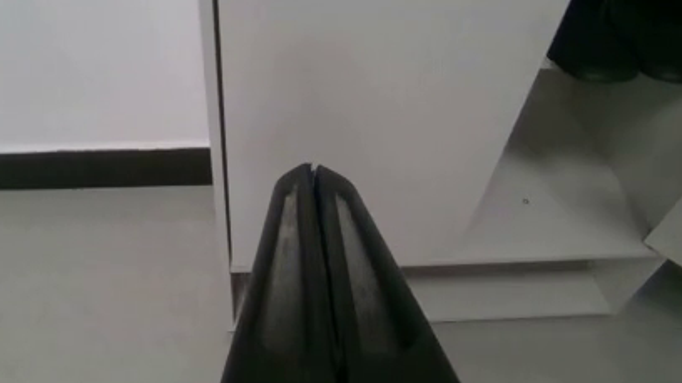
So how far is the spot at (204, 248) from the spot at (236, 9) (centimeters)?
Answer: 45.7
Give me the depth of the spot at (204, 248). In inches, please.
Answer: 30.0
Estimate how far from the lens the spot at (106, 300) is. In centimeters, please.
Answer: 69.1
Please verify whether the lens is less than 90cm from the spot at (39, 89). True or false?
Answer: true
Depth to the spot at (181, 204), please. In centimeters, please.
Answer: 79.9
